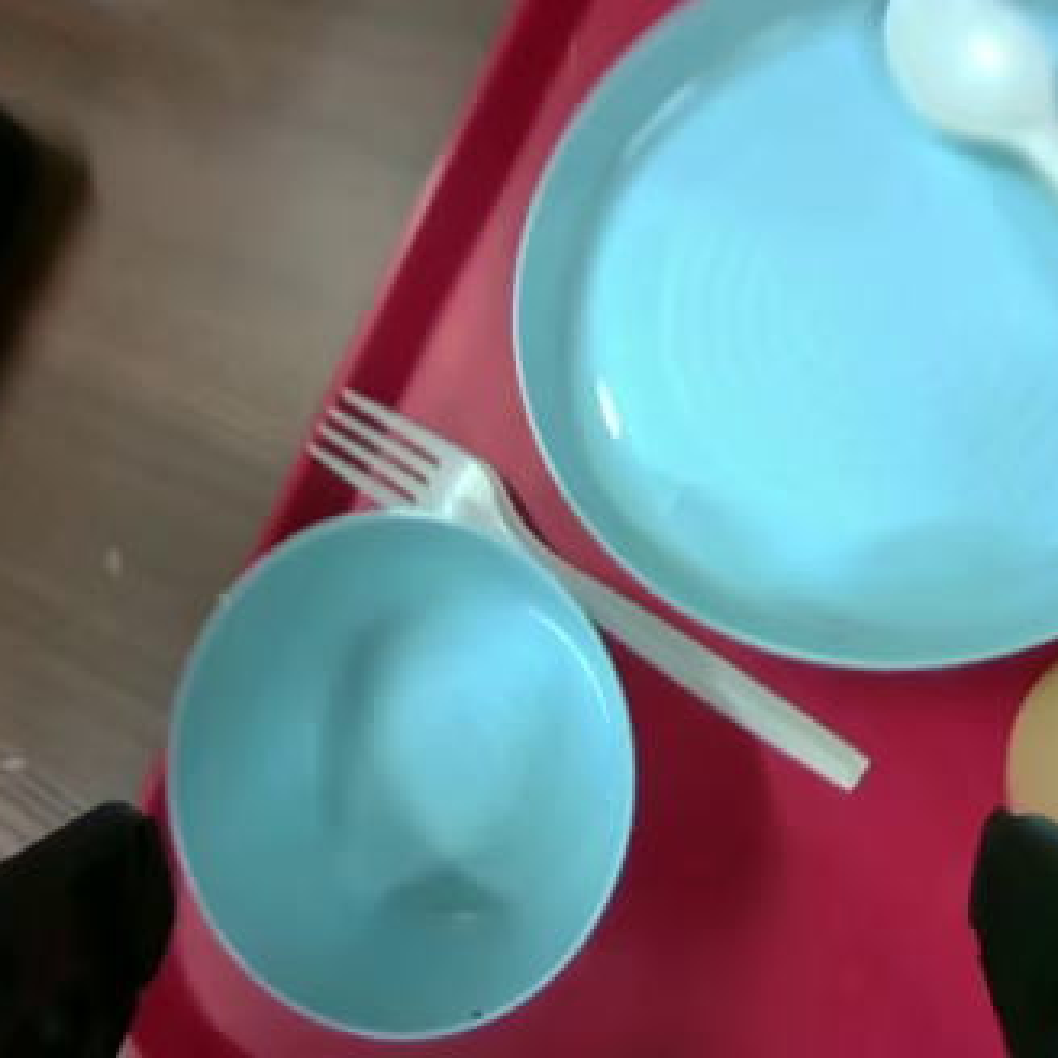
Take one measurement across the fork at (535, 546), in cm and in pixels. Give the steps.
True span ≈ 15.9 cm
Opposite edges: (326, 418), (815, 719)
Span in pixels = √((815 - 326)² + (719 - 418)²) = 574 px
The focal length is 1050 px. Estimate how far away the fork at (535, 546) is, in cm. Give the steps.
Distance from the camera = focal length × true span / span in pixels = 1050 × 15.9 / 574 = 29.1 cm
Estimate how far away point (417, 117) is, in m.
0.326
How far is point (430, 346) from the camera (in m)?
0.310
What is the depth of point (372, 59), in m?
0.334
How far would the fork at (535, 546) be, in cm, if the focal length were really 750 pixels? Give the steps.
Distance from the camera = focal length × true span / span in pixels = 750 × 15.9 / 574 = 20.8 cm
